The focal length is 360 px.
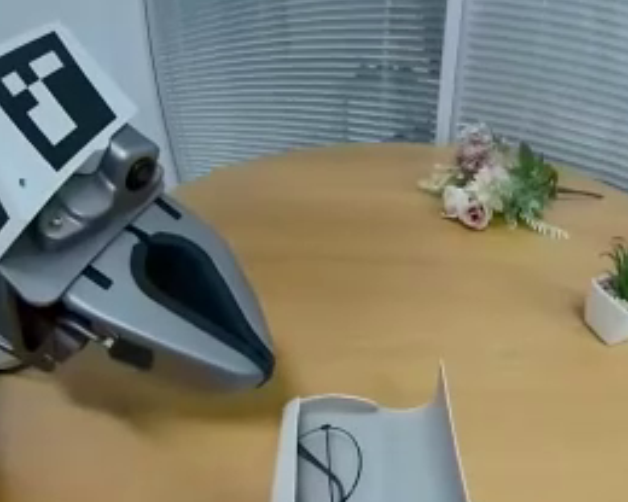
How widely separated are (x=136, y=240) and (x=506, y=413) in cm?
25.4

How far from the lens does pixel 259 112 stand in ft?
3.858

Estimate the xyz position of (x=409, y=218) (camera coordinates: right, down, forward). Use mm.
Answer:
(123, -46, 480)

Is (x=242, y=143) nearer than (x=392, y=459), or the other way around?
(x=392, y=459)

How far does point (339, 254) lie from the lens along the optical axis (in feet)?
1.384

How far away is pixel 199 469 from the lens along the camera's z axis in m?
0.218

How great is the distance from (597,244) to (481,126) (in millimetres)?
229

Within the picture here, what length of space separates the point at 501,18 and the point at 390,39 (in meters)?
0.266

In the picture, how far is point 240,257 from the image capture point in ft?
1.446

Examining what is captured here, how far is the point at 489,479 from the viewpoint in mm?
174

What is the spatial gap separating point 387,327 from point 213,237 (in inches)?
6.33

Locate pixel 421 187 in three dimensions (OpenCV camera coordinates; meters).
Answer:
(0.158, -0.102, 0.550)

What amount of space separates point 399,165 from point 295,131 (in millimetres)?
534

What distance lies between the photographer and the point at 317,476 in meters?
0.195

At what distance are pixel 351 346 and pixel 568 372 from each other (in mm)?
184

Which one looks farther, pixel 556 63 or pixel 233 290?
pixel 556 63

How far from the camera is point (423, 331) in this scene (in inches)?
11.65

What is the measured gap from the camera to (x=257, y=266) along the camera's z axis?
0.419m

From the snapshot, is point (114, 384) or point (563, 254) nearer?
point (114, 384)

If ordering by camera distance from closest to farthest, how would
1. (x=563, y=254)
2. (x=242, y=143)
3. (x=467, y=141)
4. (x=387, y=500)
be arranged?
(x=387, y=500), (x=563, y=254), (x=467, y=141), (x=242, y=143)

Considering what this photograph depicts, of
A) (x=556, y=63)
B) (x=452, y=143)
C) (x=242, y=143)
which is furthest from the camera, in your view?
(x=242, y=143)

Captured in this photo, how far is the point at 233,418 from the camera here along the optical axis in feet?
0.820

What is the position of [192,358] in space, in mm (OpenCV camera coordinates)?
(-61, 50, 180)
